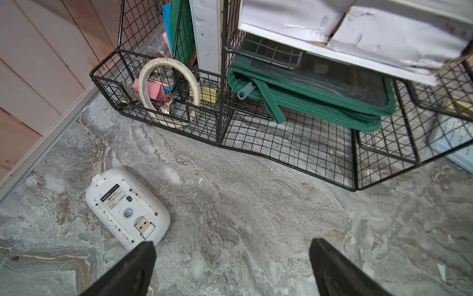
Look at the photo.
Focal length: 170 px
[INFO] offset from gripper axis to the tape roll at (168, 92): 11 centimetres to the left and 4 centimetres up
[INFO] EE-frame delta to the green zip case at (306, 98): 8 centimetres to the right, 6 centimetres up and 11 centimetres forward
[INFO] fingers to the tape roll at (168, 92) forward along the gripper's pointing direction: 23 centimetres
